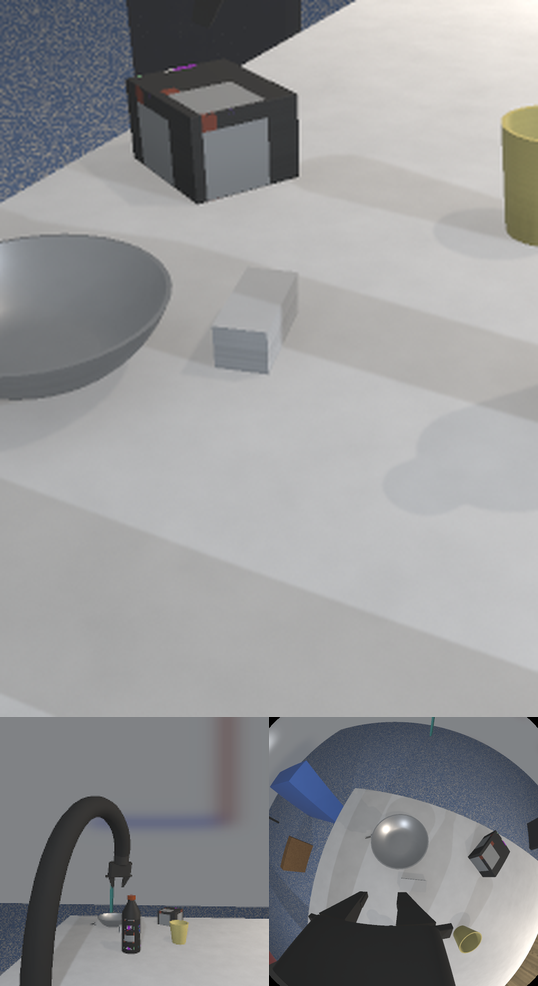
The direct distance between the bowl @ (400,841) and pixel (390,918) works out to 9.0 inches.
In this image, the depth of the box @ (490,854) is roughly 9.8 inches.
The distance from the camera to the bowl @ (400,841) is 12.9 inches.
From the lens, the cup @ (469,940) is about 8.9 inches away.
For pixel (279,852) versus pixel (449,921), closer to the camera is pixel (449,921).
